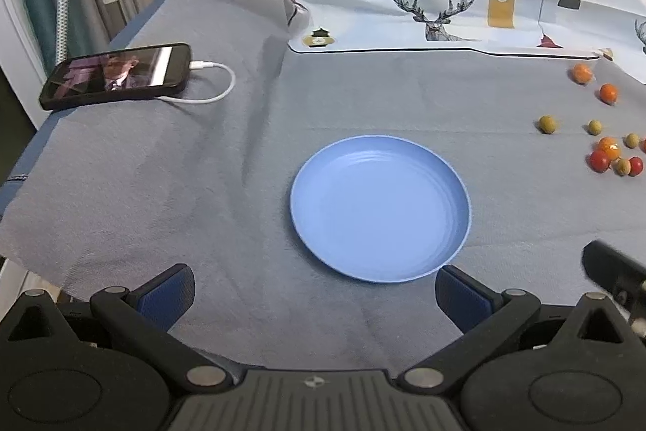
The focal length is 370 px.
Input: Suppose a half-photo thumbnail must exclude the phone. Which half, left or right, should it show?
Output: right
Input: Suppose the photo fades out column by column, beginning on the right. Is the phone gone before the middle of the picture?
Output: no
